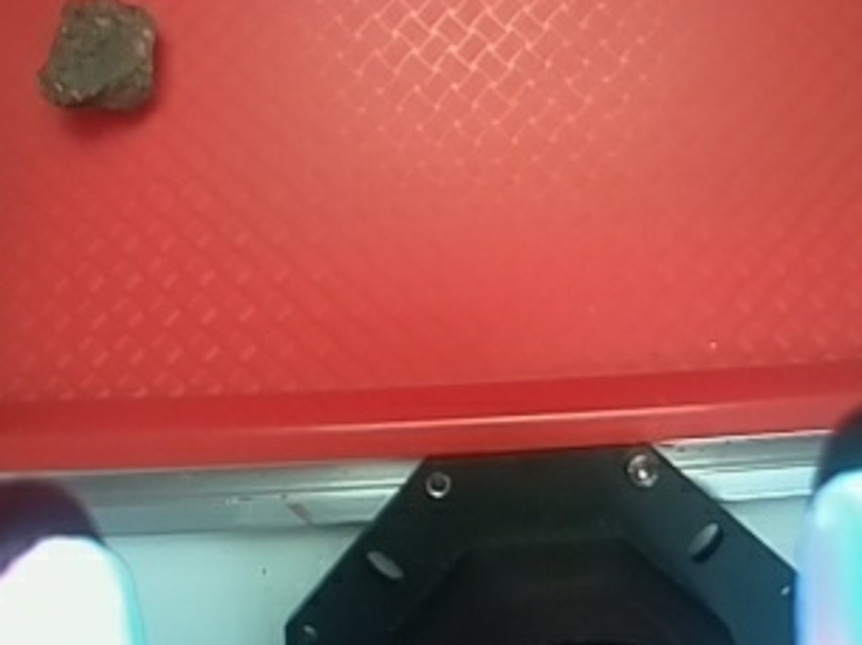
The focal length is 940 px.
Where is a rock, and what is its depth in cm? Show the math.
Pixel: (105, 52)
Edge pixels: (51, 48), (155, 55)
Apparent size = sqrt((155 - 51)^2 + (55 - 48)^2) = 104 px
Physical size ≈ 3.1 cm
Depth = focal length * physical size / apparent size = 940 * 3.1 / 104 = 28.0 cm
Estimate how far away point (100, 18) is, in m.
0.272
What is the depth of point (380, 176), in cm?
29.2
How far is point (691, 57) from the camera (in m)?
0.297
